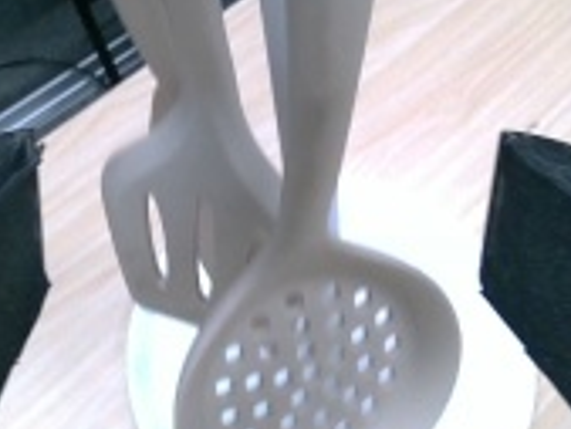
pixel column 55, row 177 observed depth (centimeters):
46.4
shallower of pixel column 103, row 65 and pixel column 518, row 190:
pixel column 518, row 190
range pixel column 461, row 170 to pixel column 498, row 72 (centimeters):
8.6
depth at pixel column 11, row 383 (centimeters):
39.0
